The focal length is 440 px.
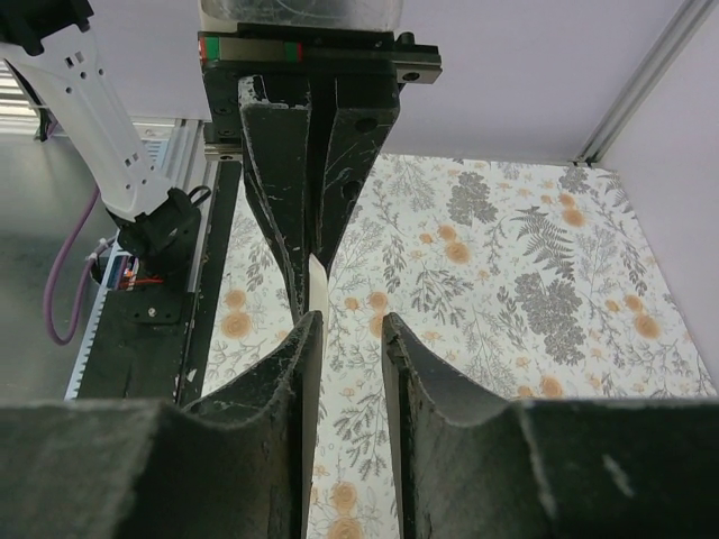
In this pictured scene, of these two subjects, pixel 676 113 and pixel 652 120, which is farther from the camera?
pixel 652 120

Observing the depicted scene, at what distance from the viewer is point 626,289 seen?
697 millimetres

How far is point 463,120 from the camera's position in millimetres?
831

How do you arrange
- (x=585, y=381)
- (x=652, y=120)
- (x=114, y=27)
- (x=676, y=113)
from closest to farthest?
(x=585, y=381)
(x=114, y=27)
(x=676, y=113)
(x=652, y=120)

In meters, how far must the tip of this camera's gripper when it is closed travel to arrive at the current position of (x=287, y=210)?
0.054

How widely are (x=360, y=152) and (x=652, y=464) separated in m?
0.141

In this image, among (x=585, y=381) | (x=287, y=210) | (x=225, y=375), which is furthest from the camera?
(x=585, y=381)

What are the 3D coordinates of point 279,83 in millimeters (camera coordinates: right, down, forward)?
(-24, -57, 133)

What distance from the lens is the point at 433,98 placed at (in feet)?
2.600

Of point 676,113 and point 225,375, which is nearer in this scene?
point 225,375

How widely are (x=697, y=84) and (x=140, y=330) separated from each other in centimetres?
88.2

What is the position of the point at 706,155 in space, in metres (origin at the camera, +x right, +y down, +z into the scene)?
(0.518, -0.172, 0.647)

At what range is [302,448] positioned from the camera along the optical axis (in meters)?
0.093

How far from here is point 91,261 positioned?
24.17 inches

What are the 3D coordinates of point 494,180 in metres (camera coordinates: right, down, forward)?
(0.249, -0.165, 0.798)

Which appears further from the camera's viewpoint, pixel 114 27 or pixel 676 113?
pixel 676 113

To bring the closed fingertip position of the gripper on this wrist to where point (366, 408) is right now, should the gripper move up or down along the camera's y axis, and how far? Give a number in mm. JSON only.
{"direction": "down", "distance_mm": 155}

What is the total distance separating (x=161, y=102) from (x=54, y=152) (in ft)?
0.630

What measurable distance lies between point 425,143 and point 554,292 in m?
0.386

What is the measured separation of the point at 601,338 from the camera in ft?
2.108

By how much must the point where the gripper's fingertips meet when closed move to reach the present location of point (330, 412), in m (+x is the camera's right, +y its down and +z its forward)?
(-0.031, 0.159, 0.398)

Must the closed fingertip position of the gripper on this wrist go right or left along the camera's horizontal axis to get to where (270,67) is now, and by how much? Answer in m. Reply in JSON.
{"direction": "left", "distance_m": 0.024}

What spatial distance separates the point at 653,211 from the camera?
0.748 meters

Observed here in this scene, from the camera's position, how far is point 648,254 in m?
0.740

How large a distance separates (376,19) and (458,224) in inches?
24.69

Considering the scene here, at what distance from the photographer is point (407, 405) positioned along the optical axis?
0.085 metres

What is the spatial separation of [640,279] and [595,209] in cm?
14.9
